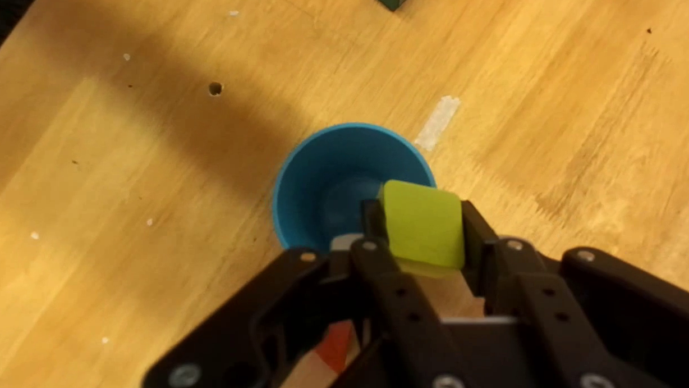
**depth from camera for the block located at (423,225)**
Approximately 15.2 cm.

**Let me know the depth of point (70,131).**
Roughly 30.4 cm.

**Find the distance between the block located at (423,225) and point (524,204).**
Estimated: 14.8 cm.

